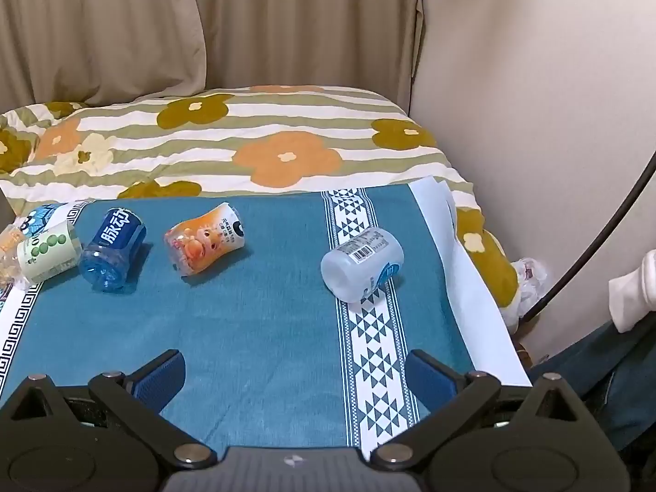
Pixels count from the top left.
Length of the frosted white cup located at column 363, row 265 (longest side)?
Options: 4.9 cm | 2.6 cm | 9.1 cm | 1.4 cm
9.1 cm
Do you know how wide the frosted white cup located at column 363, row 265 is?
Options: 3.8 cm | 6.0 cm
6.0 cm
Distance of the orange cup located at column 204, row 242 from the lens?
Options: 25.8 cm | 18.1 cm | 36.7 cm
36.7 cm
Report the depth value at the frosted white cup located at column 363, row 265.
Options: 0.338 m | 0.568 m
0.338 m
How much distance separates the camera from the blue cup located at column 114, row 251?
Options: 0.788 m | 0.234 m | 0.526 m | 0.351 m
0.351 m
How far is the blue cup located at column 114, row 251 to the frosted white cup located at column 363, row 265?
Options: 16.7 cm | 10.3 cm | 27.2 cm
27.2 cm
